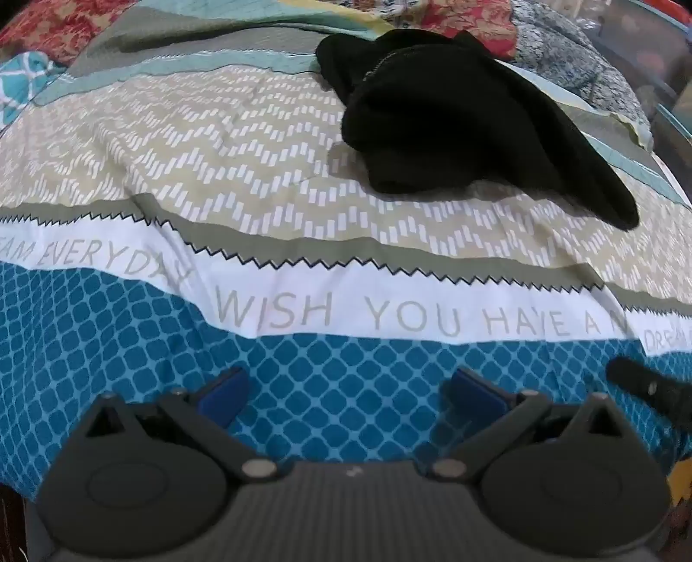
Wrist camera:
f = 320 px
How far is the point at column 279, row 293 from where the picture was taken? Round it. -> 0.16 meters.
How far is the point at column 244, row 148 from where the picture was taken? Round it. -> 0.21 meters.
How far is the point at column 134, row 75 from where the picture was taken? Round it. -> 0.27 meters.
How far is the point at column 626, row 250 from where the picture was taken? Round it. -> 0.25 meters.
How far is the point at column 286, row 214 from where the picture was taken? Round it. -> 0.19 meters.
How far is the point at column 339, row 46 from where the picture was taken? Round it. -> 0.27 meters.
